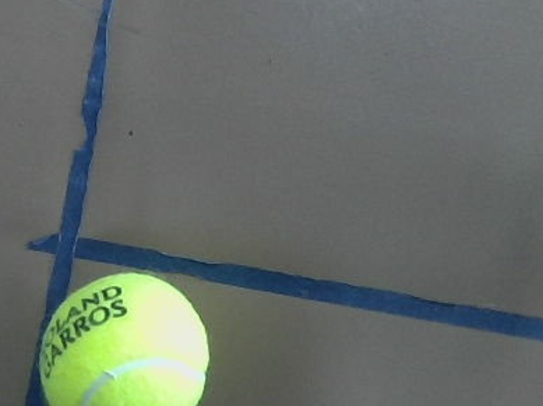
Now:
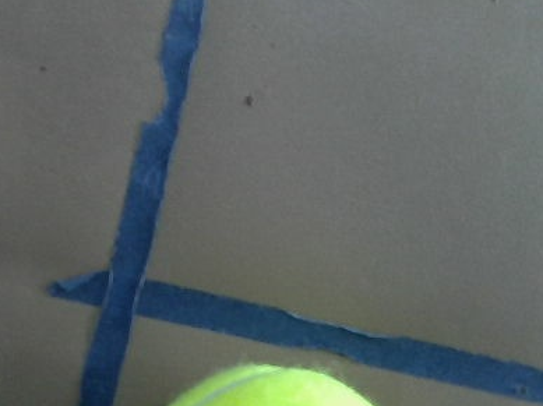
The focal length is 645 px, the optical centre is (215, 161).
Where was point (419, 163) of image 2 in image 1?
[231, 161]
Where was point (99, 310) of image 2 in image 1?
[54, 256]
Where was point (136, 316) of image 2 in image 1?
[74, 258]
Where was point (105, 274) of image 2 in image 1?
[56, 235]
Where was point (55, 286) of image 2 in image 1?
[30, 244]
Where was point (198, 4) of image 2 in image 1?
[101, 83]
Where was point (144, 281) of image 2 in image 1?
[78, 238]
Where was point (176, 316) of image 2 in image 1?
[97, 257]
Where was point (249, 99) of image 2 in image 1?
[131, 132]
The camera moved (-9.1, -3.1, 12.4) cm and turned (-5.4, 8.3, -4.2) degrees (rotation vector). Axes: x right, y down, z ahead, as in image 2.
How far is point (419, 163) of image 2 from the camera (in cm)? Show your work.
Match in image 1: (231, 161)
Lens distortion: small
Corrected for the turn = (231, 161) rotated by (5.4, -8.3, 4.2) degrees = (139, 97)
Parallax in x = 139 − 419 = -280 px
Pixels from centre = 139 − 215 = -76 px
Depth = (focal length × move right − pixels from centre × move ahead) / parallax = (645 × (-9.1) − (-76) × 12.4) / (-280) = (-5869.5 − (-942.4)) / (-280) = -4927.1 / (-280) = 17.6 cm
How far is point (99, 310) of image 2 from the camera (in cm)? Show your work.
Match in image 1: (54, 256)
Lens distortion: small
Corrected for the turn = (54, 256) rotated by (5.4, -8.3, 4.2) degrees = (-52, 182)
Parallax in x = -52 − 99 = -151 px
Pixels from centre = -52 − 215 = -267 px
Depth = (focal length × move right − pixels from centre × move ahead) / parallax = (645 × (-9.1) − (-267) × 12.4) / (-151) = (-5869.5 − (-3310.8)) / (-151) = -2558.7 / (-151) = 16.9 cm
